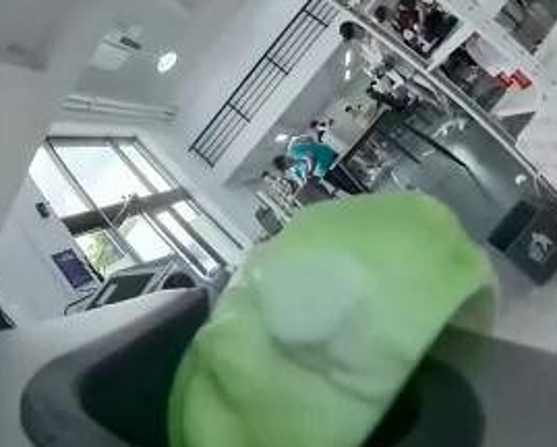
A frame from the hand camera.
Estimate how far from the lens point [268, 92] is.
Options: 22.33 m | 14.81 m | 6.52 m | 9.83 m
6.52 m

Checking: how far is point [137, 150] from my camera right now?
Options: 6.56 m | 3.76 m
6.56 m

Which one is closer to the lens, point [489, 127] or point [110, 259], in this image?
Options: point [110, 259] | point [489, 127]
point [489, 127]

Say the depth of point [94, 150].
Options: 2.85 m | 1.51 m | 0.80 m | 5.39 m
5.39 m

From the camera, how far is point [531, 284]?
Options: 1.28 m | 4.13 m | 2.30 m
1.28 m

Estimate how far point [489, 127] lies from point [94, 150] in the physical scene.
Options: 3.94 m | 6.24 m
6.24 m

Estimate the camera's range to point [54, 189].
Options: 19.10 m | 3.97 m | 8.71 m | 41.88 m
3.97 m

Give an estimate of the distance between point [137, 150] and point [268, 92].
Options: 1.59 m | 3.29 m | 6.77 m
3.29 m

